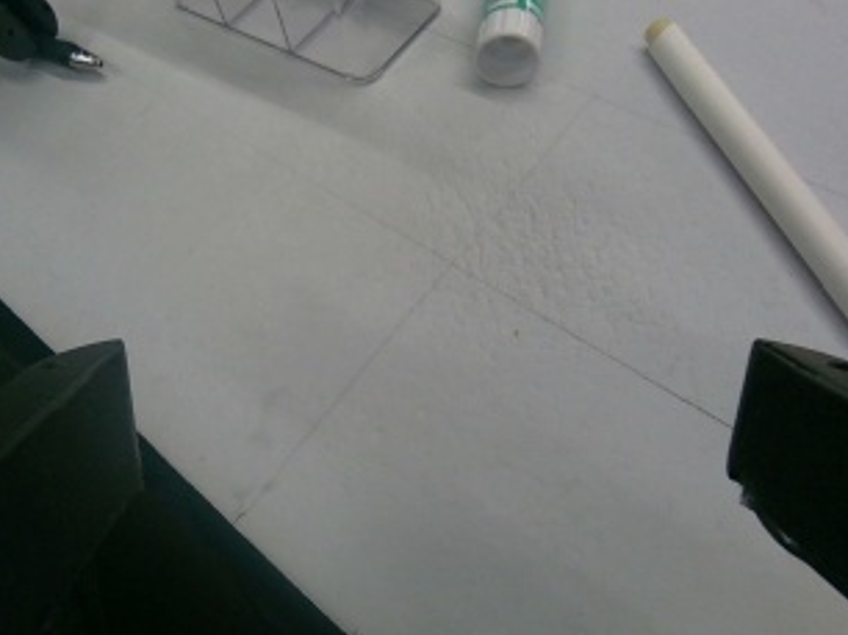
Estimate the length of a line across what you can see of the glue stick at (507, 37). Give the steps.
True size ≈ 2.2 cm
Edges: (481, 34), (541, 41)
Size in the image = √((541 − 481)² + (41 − 34)²) = 60 px
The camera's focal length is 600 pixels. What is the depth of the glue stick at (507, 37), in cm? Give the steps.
Distance from the camera = focal length × true size / size in the image = 600 × 2.2 / 60 = 22.0 cm
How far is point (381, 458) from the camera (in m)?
0.182
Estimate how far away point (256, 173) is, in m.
0.241
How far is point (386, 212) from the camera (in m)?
0.221
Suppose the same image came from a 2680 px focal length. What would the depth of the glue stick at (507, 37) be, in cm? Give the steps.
Distance from the camera = focal length × true size / size in the image = 2680 × 2.2 / 60 = 98.3 cm
